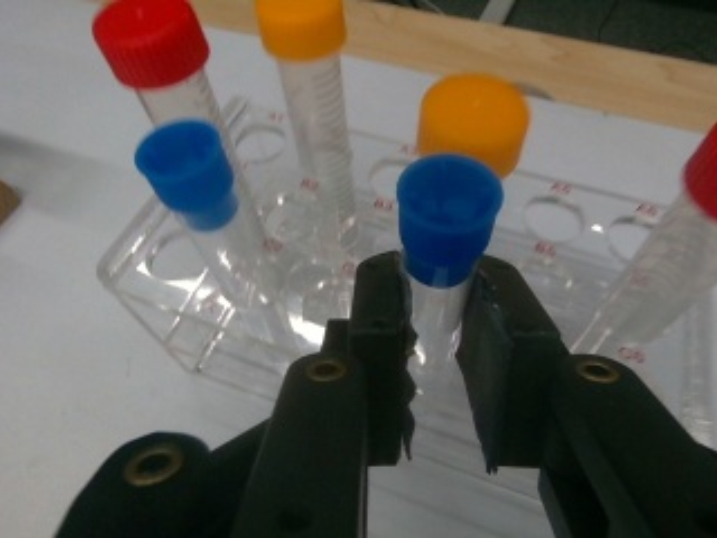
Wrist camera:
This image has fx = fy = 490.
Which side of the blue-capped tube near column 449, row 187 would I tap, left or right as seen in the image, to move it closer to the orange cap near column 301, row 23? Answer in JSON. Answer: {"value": "right"}
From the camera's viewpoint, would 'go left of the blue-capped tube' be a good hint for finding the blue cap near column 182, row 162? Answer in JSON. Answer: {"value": "yes"}
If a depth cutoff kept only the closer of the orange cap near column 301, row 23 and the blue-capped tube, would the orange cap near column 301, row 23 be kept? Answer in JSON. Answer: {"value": "no"}
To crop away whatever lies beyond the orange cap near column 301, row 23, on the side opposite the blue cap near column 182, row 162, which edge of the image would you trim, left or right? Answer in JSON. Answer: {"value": "right"}
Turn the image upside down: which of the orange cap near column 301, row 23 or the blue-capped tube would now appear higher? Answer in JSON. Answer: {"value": "the blue-capped tube"}
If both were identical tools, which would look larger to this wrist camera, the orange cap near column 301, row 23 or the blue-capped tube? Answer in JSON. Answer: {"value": "the blue-capped tube"}
